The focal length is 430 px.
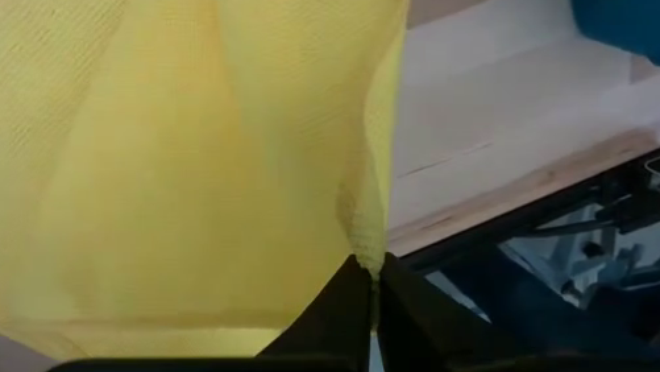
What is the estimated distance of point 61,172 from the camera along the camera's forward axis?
179mm

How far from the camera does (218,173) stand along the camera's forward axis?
0.20m

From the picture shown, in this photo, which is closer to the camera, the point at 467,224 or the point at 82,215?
the point at 82,215

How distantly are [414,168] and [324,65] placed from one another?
0.09 metres

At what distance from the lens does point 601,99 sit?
0.848 feet

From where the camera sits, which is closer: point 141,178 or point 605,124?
point 141,178

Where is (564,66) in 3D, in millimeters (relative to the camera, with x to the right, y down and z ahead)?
(132, -67, 241)

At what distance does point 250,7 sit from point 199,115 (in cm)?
5.0

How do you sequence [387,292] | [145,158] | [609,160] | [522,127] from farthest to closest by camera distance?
[609,160] → [522,127] → [145,158] → [387,292]

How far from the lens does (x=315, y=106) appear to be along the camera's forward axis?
181 mm

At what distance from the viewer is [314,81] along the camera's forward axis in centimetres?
17.7

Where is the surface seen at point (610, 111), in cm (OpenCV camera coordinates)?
(17.4, -4.6, 26.4)

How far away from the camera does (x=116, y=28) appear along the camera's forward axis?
16.3 centimetres

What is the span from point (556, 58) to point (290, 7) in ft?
0.52

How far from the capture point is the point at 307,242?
0.684 feet

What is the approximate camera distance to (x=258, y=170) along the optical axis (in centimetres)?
19.7

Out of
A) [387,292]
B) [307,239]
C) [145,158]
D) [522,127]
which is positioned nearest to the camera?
[387,292]

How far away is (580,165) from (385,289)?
0.24 metres

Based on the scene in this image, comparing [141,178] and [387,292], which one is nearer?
[387,292]

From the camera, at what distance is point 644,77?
0.26 metres

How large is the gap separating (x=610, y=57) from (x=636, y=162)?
0.263ft

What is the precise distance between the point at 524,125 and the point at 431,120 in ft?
0.20

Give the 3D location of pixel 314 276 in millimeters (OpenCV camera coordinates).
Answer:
(-8, 46, 215)
